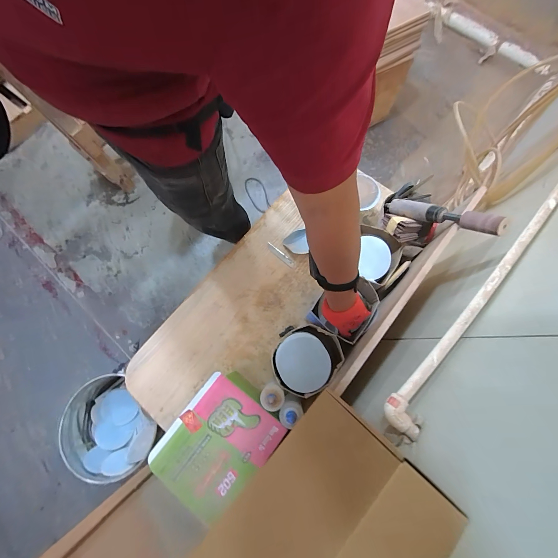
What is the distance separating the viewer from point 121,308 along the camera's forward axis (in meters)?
1.232

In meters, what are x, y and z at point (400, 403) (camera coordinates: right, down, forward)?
(0.194, 0.199, 0.412)

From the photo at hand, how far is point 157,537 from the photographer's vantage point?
0.506 m

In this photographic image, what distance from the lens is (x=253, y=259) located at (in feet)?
2.604

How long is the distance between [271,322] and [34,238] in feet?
4.610

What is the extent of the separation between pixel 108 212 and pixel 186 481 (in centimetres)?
132.4

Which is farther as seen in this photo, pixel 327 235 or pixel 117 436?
pixel 117 436

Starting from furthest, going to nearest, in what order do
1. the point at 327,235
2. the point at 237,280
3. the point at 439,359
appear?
1. the point at 237,280
2. the point at 439,359
3. the point at 327,235

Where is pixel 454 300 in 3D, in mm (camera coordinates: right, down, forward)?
(442, 53, 648)

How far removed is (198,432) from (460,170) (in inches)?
60.02

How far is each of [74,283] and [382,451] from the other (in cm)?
150.0

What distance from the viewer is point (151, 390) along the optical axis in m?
0.696

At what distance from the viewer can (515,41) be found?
147.0 centimetres

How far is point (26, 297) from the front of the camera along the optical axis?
1251 mm

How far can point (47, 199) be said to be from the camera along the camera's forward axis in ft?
4.550

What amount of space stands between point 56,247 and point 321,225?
150.3 cm

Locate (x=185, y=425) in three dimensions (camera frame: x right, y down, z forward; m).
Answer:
(-0.205, 0.319, 0.563)

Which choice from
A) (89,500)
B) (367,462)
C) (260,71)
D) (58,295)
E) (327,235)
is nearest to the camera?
(260,71)

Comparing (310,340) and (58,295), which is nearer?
(310,340)

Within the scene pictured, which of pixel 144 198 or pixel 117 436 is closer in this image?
pixel 117 436

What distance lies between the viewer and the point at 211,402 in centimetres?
58.0

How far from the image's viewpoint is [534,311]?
528 mm

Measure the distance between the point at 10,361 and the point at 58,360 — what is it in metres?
0.229
